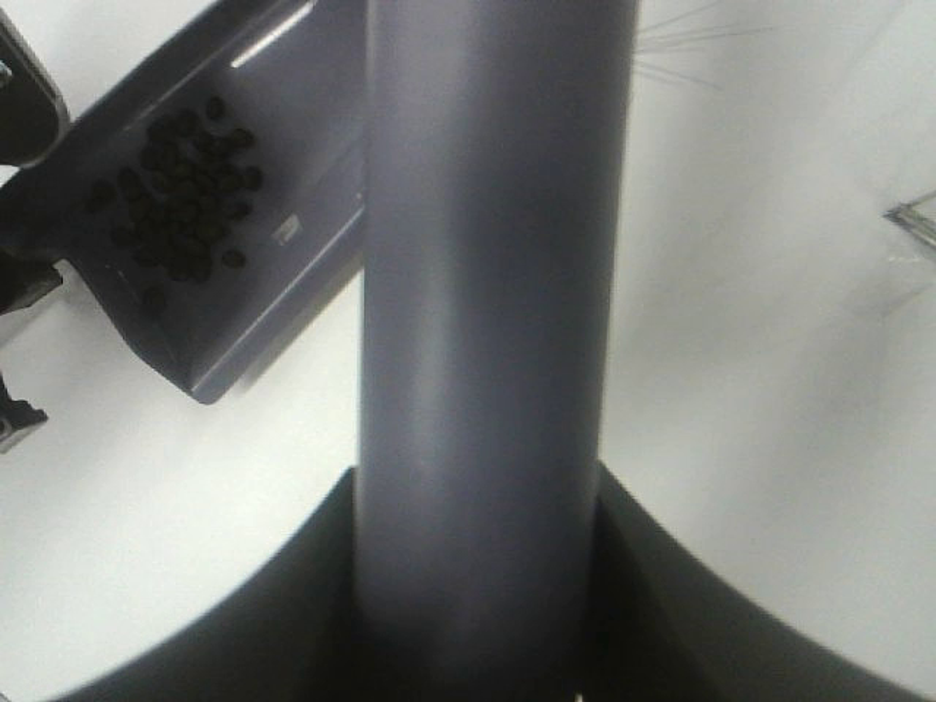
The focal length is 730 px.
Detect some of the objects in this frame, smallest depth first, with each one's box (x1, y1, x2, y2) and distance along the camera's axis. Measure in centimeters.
1. dark coffee bean: [243, 167, 265, 192]; 30.4 cm
2. dark coffee bean: [227, 129, 256, 149]; 30.4 cm
3. dark coffee bean: [205, 97, 227, 121]; 30.6 cm
4. dark coffee bean: [218, 173, 246, 195]; 30.7 cm
5. dark coffee bean: [224, 200, 252, 221]; 30.7 cm
6. dark coffee bean: [221, 249, 247, 269]; 30.7 cm
7. dark coffee bean: [199, 195, 219, 215]; 30.9 cm
8. dark coffee bean: [174, 110, 200, 137]; 30.9 cm
9. dark coffee bean: [196, 221, 227, 246]; 31.0 cm
10. dark coffee bean: [174, 180, 200, 202]; 31.1 cm
11. dark coffee bean: [189, 256, 214, 284]; 31.1 cm
12. dark coffee bean: [177, 202, 202, 224]; 31.1 cm
13. dark coffee bean: [158, 143, 178, 173]; 31.2 cm
14. dark coffee bean: [152, 173, 177, 195]; 31.3 cm
15. dark coffee bean: [140, 145, 161, 171]; 31.3 cm
16. dark coffee bean: [129, 197, 154, 224]; 31.5 cm
17. dark coffee bean: [133, 246, 159, 268]; 31.6 cm
18. dark coffee bean: [142, 287, 167, 317]; 31.6 cm
19. dark coffee bean: [110, 225, 135, 247]; 31.7 cm

